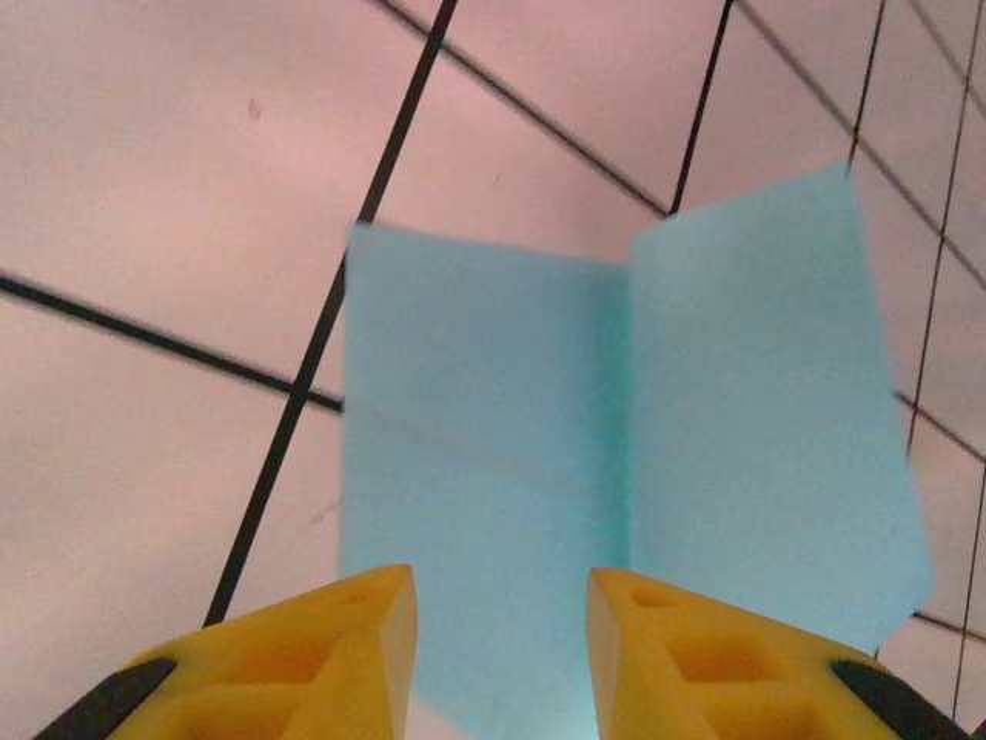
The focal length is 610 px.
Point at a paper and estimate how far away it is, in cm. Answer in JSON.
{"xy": [675, 415], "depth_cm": 17.8}
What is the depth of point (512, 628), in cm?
17.4
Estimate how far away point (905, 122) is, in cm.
31.0
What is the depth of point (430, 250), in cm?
16.0
